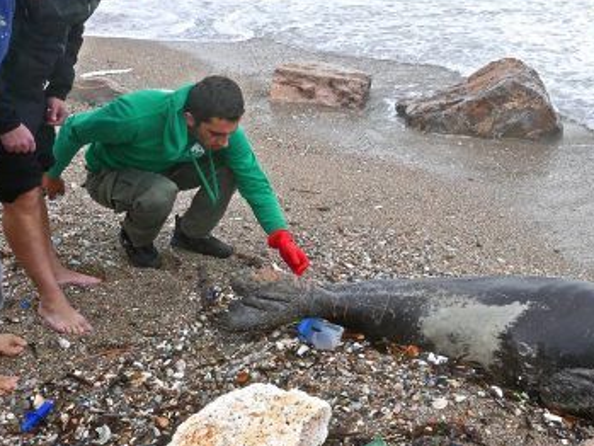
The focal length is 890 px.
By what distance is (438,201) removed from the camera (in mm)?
6056

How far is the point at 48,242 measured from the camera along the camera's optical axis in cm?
441

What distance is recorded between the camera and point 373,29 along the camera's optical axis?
35.8 feet

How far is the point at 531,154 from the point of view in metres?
6.91

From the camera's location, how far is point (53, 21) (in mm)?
3643

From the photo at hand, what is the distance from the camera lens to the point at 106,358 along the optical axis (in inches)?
151

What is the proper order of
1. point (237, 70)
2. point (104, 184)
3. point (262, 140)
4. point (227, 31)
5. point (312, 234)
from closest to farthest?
point (104, 184)
point (312, 234)
point (262, 140)
point (237, 70)
point (227, 31)

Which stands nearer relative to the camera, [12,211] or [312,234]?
[12,211]

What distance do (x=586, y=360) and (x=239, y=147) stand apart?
6.16 ft

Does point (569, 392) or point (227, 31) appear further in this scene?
point (227, 31)

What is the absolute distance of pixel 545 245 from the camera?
5.48 meters

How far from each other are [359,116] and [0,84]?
14.7 ft

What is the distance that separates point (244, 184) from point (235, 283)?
483mm

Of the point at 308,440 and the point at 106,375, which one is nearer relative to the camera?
the point at 308,440

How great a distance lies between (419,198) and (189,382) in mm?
2870

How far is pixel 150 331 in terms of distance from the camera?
4076 millimetres

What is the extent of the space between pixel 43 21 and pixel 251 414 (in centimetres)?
179

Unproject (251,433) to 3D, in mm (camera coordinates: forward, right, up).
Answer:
(2878, -141, -658)

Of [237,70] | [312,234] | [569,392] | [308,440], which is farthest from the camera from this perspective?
[237,70]

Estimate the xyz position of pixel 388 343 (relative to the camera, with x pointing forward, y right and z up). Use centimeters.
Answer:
(408, 42, -54)

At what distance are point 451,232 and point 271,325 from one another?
191cm

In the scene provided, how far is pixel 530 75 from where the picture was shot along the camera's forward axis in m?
7.48

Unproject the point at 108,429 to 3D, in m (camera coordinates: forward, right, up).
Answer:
(3.37, -0.68, -0.75)
